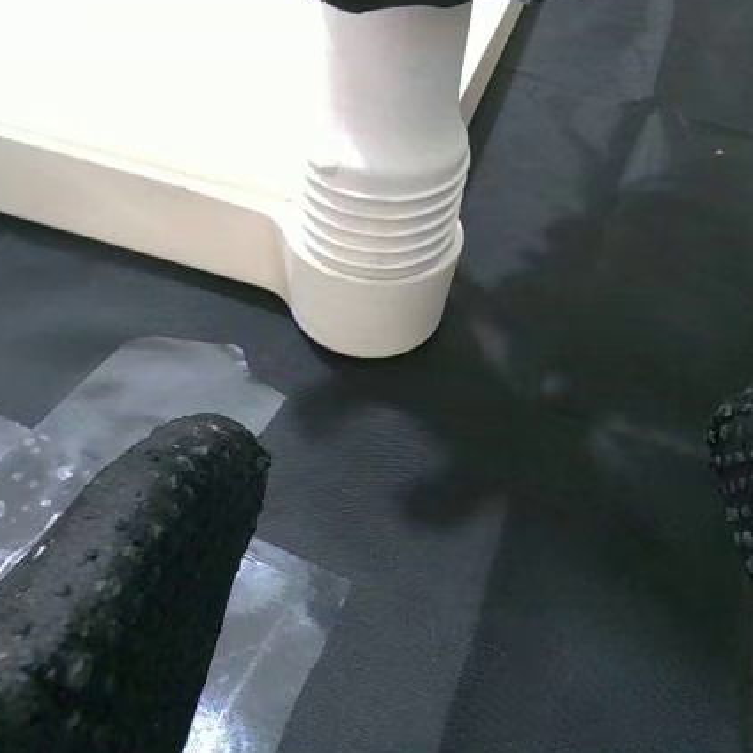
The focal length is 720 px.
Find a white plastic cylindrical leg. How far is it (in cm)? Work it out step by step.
Pixel: (374, 238)
Edge pixels: (307, 170), (462, 184)
Apparent size = √((462 - 307)² + (184 - 170)²) = 156 px
Physical size ≈ 4.3 cm
Distance = focal length × physical size / apparent size = 720 × 4.3 / 156 = 19.8 cm
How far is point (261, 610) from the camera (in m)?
0.175
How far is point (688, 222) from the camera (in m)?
0.307
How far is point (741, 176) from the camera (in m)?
0.339
